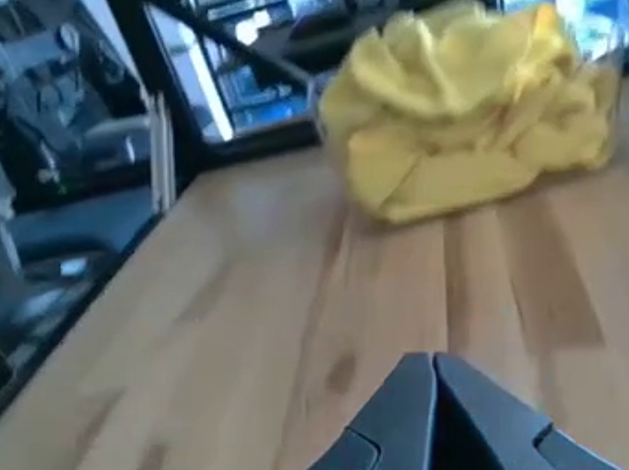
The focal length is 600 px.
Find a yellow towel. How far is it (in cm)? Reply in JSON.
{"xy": [469, 103], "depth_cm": 44.3}
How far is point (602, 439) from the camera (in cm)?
27.3
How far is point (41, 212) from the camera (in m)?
0.836
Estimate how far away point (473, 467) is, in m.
0.076
